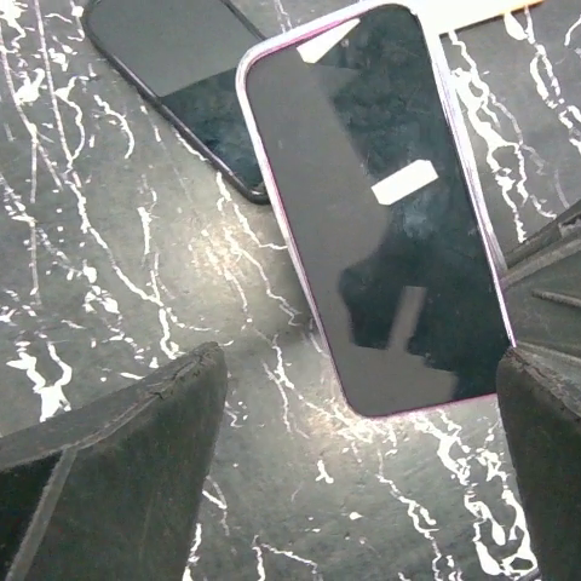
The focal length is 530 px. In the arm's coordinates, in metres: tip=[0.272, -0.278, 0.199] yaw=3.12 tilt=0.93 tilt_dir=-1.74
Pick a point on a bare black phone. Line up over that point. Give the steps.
Bare black phone: pixel (176, 42)
Going straight down, the gripper lands at: (334, 345)
Error right in the image ≈ -0.080 m
Error up in the image ≈ 0.170 m
Image right, in the arm's axes = (cos(yaw), sin(yaw)) = (cos(3.12), sin(3.12)) = (-1.000, 0.022)
Image up, in the arm's axes = (-sin(yaw), cos(yaw)) = (-0.022, -1.000)
Move = error right * image right + error up * image up = -0.080 * (-1.000, 0.022) + 0.170 * (-0.022, -1.000) = (0.076, -0.172) m
Target = tip + move = (0.272, -0.278) + (0.076, -0.172) = (0.348, -0.450) m
Distance to move = sqrt(0.076^2 + (-0.172)^2) = 0.188 m
Lined up before moving (within 0.02 m)? 0.188 >= 0.02, so no
